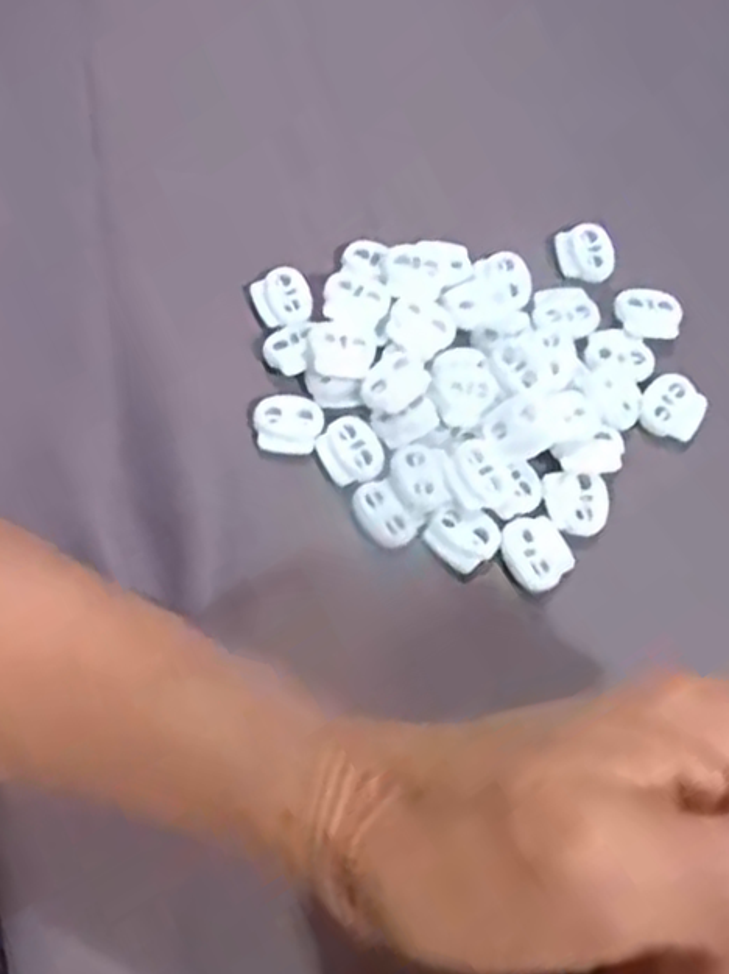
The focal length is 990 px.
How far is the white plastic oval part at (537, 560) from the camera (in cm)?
29.9
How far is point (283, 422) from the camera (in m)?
0.317
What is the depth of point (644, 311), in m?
0.333
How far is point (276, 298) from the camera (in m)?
0.337
